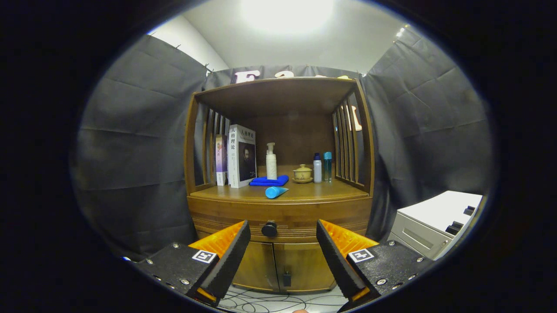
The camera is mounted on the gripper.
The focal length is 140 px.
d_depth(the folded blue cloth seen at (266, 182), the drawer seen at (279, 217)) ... 0.21 metres
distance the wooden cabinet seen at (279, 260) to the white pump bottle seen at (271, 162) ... 0.43 metres
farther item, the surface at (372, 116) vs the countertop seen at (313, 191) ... The surface at (372, 116)
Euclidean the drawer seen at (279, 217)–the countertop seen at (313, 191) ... 0.15 metres
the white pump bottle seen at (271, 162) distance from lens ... 0.60 metres
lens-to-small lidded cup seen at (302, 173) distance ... 0.56 metres
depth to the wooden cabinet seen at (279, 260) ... 0.34 metres
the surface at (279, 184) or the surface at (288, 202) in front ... The surface at (288, 202)
